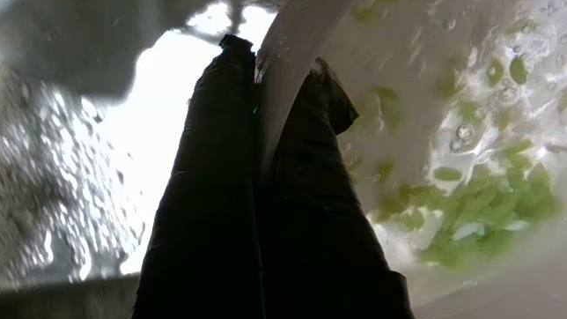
Prompt: What's the depth of the spot at pixel (102, 231) in this frame?
Response: 43.1 cm.

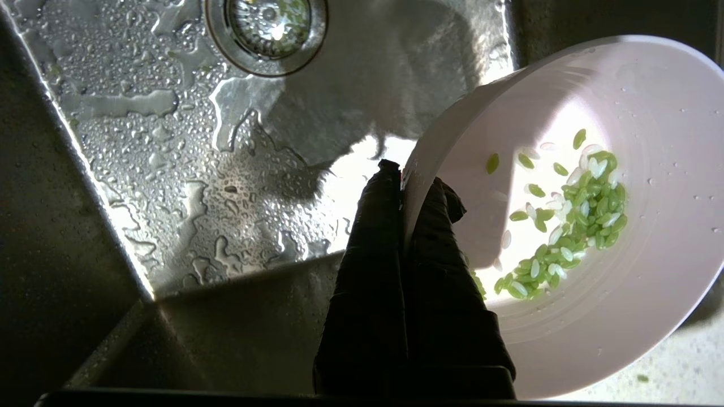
Prompt: What's the depth of the drain at pixel (266, 30) in this frame?
Response: 37.5 cm.

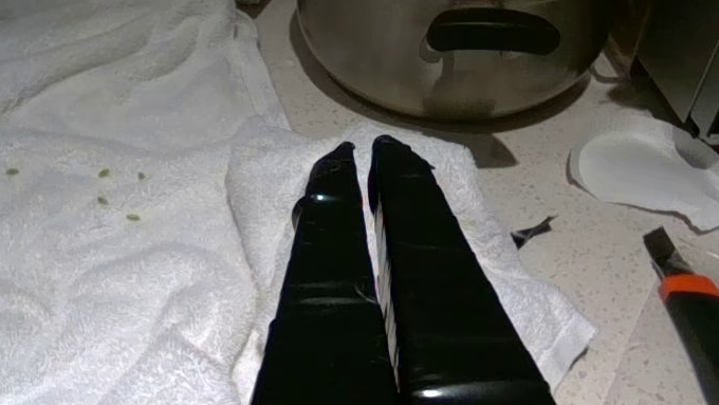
Prompt: What's the depth of the white towel at pixel (63, 234) in this frame?
Response: 40.9 cm.

